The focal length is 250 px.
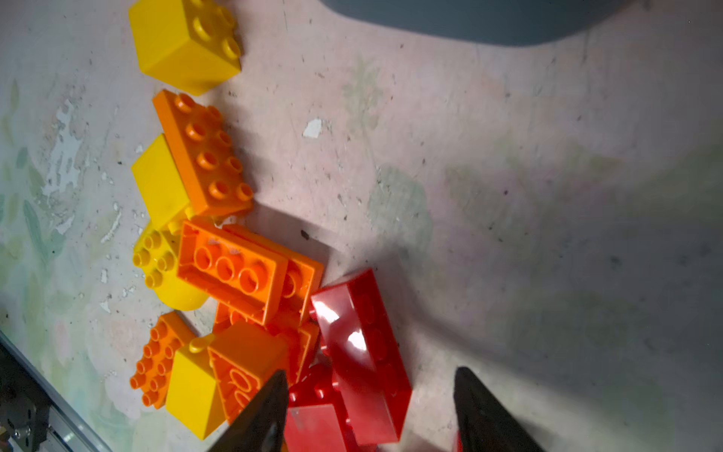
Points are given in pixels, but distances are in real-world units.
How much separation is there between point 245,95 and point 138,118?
100 millimetres

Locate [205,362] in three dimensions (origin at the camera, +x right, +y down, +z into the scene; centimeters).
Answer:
(-9.0, 6.7, 14.1)

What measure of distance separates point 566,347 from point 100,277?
1.081 ft

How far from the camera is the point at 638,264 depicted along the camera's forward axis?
9.7 cm

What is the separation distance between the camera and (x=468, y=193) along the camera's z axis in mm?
115

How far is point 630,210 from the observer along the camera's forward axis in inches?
3.79

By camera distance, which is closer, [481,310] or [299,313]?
[481,310]

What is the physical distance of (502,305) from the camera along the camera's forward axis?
0.11 meters

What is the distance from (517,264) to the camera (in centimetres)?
11.0

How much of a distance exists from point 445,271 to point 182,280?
5.68 inches

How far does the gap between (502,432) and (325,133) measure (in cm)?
13.4

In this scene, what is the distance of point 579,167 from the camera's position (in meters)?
0.10

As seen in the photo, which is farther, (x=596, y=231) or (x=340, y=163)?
(x=340, y=163)

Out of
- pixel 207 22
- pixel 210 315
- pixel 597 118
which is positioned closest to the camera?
pixel 597 118

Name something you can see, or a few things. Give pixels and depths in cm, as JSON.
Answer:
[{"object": "glossy red block", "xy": [352, 325], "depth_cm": 10.6}]

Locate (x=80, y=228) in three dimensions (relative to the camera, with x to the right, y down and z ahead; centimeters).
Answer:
(-24.9, -0.5, 22.0)

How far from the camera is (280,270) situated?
126mm

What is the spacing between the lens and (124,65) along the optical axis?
0.613 feet
